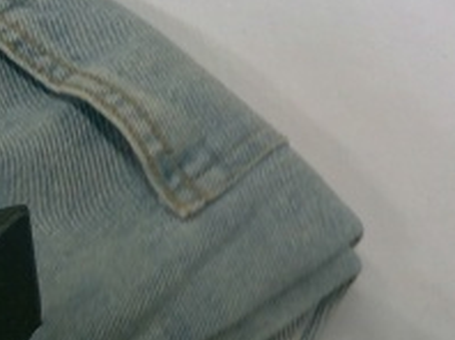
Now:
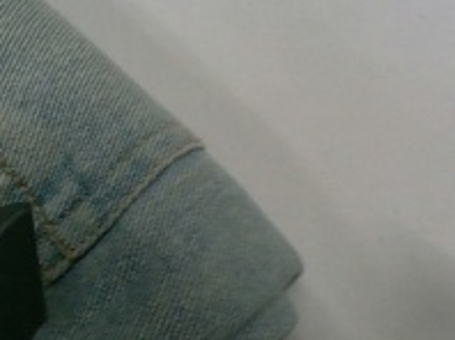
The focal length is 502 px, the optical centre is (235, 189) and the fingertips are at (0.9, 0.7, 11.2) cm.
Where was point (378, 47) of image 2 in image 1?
[411, 78]
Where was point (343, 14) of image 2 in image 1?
[383, 53]
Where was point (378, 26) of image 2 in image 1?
[410, 62]
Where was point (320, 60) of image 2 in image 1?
[367, 88]
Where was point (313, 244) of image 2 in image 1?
[369, 224]
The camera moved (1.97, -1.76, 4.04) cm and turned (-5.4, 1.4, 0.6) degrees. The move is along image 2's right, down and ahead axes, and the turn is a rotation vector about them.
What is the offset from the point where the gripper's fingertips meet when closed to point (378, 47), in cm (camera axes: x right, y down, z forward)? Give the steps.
Match in image 1: (411, 78)
Lens distortion: small
Without the rotation = (411, 78) rotated by (5.4, -1.4, -0.6) degrees = (400, 26)
Shift in x = 400 − 378 = 22 px
Pixels from centre = 400 − 235 = 165 px
Depth = (focal length × move right − pixels from centre × move ahead) ÷ shift = (502 × 1.97 − 165 × 4.04) ÷ 22 = (988.94 − 666.6) ÷ 22 = 322.34 ÷ 22 = 14.7 cm
Right of the camera = (x − centre x) × depth ÷ focal length = (378 − 235) × 14.7 ÷ 502 = 4.2 cm
Down from the camera = (y − centre y) × depth ÷ focal length = (47 − 189) × 14.7 ÷ 502 = -4.2 cm
From the fingertips = (right, down, depth) − fingertips = (4.2, -4.2, 14.7) − (0.9, 0.7, 11.2) = (3.3, -4.9, 3.5) cm
Between the fingers? no
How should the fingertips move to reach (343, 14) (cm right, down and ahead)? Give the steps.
Match in image 1: (383, 53)
Lens distortion: small
Without the rotation = (383, 53) rotated by (5.4, -1.4, -0.6) degrees = (372, 0)
Shift in x = 372 − 343 = 29 px
Pixels from centre = 372 − 235 = 137 px
Depth = (focal length × move right − pixels from centre × move ahead) ÷ shift = (502 × 1.97 − 137 × 4.04) ÷ 29 = (988.94 − 553.48) ÷ 29 = 435.46 ÷ 29 = 15.0 cm
Right of the camera = (x − centre x) × depth ÷ focal length = (343 − 235) × 15.0 ÷ 502 = 3.2 cm
Down from the camera = (y − centre y) × depth ÷ focal length = (14 − 189) × 15.0 ÷ 502 = -5.2 cm
From the fingertips = (right, down, depth) − fingertips = (3.2, -5.2, 15.0) − (0.9, 0.7, 11.2) = (2.3, -5.9, 3.8) cm
Between the fingers? no
